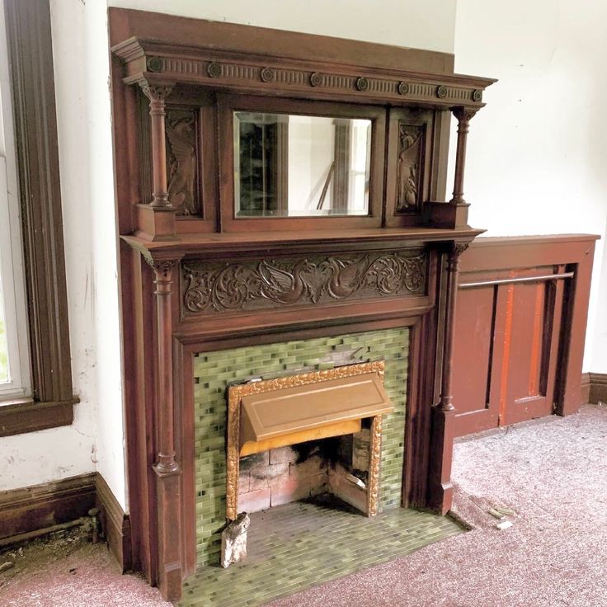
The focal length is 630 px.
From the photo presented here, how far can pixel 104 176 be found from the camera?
6.61 ft

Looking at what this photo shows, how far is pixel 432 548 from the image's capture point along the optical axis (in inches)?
92.2

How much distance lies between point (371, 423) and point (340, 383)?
26cm

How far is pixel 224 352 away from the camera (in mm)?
2104

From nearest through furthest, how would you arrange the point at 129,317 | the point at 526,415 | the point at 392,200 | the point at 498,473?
the point at 129,317 < the point at 392,200 < the point at 498,473 < the point at 526,415

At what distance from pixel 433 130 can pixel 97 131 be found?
1206 millimetres

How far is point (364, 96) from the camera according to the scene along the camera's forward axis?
2.04 metres

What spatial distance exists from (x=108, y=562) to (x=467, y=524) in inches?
53.8

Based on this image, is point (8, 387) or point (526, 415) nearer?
point (8, 387)

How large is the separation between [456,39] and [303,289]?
1463 mm

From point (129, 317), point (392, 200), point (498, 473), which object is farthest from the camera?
point (498, 473)

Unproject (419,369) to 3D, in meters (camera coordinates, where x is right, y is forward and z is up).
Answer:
(0.46, 2.52, -0.27)

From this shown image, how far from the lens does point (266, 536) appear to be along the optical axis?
238cm

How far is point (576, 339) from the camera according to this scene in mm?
3469

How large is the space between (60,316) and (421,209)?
140 cm

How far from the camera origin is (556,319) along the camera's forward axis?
3.40 meters

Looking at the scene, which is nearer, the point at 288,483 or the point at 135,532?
the point at 135,532

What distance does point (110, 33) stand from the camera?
1.81 meters

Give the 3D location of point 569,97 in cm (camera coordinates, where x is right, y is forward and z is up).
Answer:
(135, 320, 104)

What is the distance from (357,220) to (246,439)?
87 centimetres

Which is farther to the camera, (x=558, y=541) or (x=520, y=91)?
(x=520, y=91)

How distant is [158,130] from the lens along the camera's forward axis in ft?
5.82

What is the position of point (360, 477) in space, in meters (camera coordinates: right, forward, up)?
(0.23, 2.55, -0.70)
